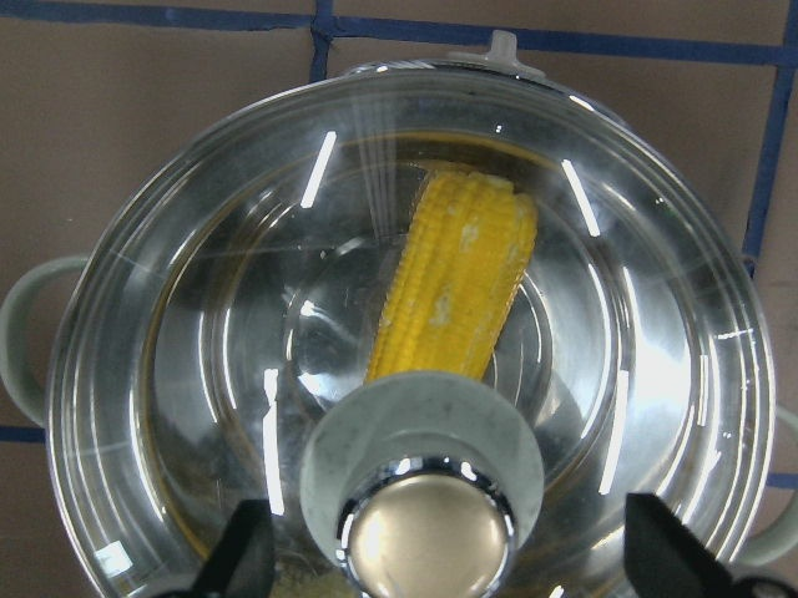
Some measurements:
- What's the distance from my viewpoint to the knob?
- 5.4 in.
- Give the lateral move that would center the gripper on the corn.
- Right: 0.3 in.
- Report the corn's offset above or below the gripper's aim line in the end effector's frame.
- Up: 2.2 in.
- How far ahead of your fingertips is the corn, counting only the way the gripper faces?
- 2.8 in.
